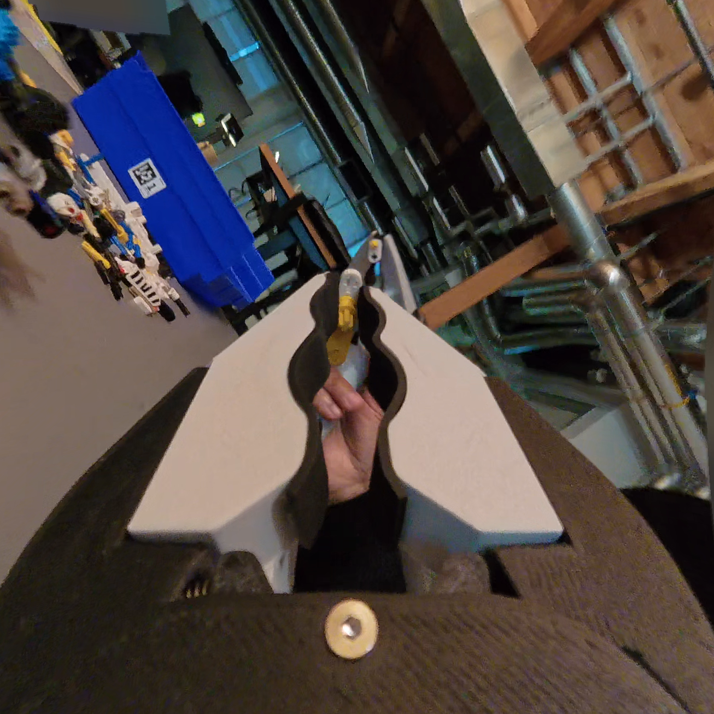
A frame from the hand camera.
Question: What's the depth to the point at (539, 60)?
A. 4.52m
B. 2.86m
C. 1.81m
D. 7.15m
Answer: B.

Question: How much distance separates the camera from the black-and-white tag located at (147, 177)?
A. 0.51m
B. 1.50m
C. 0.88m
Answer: A.

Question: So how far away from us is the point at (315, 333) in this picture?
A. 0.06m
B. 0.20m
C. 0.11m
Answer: C.

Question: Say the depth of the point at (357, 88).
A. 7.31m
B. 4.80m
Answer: B.

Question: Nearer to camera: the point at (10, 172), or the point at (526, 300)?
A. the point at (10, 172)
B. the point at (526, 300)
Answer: A.

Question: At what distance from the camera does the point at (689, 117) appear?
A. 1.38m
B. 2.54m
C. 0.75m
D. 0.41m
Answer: B.

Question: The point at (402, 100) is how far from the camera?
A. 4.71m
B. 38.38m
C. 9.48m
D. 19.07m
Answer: A.

